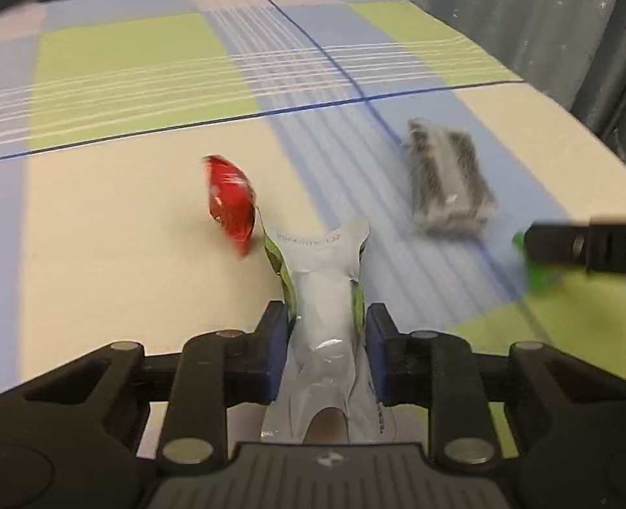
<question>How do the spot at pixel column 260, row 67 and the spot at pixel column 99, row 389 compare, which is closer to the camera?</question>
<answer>Comparing the spot at pixel column 260, row 67 with the spot at pixel column 99, row 389, the nearer to the camera is the spot at pixel column 99, row 389.</answer>
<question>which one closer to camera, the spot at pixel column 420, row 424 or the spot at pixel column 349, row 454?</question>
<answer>In this photo, of the spot at pixel column 420, row 424 and the spot at pixel column 349, row 454, the one closer to the camera is the spot at pixel column 349, row 454.</answer>
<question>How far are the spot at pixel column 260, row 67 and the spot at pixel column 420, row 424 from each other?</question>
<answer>The straight-line distance between the spot at pixel column 260, row 67 and the spot at pixel column 420, row 424 is 26.7 cm.</answer>
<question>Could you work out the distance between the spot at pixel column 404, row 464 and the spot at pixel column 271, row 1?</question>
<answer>The 3D distance between the spot at pixel column 404, row 464 and the spot at pixel column 271, row 1 comes to 45.4 cm.</answer>
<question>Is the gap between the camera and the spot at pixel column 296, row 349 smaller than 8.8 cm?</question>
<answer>No</answer>
